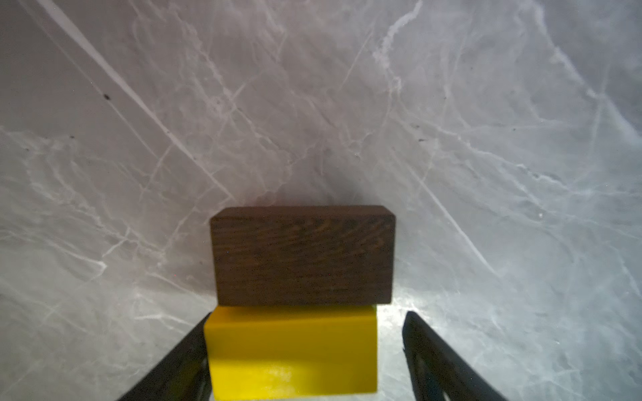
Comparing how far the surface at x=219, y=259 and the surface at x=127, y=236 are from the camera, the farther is the surface at x=127, y=236.
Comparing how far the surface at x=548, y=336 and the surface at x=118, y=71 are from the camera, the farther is the surface at x=548, y=336.
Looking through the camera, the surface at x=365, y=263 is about 74 mm away.
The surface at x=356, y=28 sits 89 mm from the camera.
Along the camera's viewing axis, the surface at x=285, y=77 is 92 mm out.
